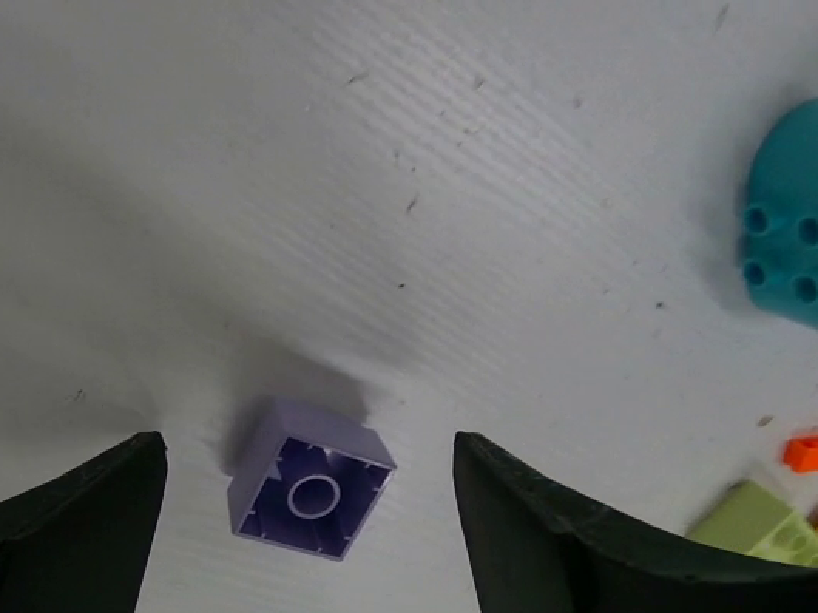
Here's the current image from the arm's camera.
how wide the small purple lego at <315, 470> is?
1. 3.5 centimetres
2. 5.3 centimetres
1
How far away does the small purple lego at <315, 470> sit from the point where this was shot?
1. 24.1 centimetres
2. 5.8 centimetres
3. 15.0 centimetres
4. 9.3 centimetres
3
